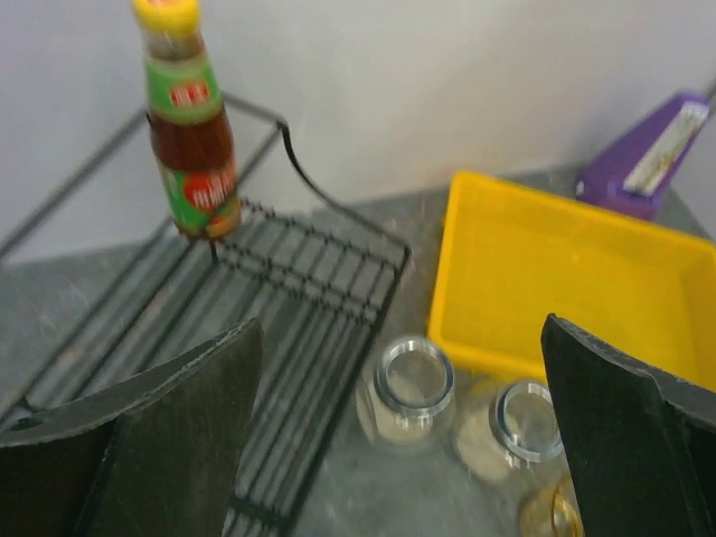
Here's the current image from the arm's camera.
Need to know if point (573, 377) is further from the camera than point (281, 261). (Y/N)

N

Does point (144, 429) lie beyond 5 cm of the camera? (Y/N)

Y

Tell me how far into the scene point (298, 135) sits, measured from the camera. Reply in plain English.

The camera is 51 cm from point (298, 135).

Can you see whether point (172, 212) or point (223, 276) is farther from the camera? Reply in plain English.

Point (223, 276) lies farther out.

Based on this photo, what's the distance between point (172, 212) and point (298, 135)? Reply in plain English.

approx 18 cm

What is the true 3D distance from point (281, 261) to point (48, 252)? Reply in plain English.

That's roughly 23 cm.

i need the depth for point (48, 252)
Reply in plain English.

Its depth is about 53 cm.

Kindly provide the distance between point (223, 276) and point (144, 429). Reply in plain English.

My estimate is 47 cm.

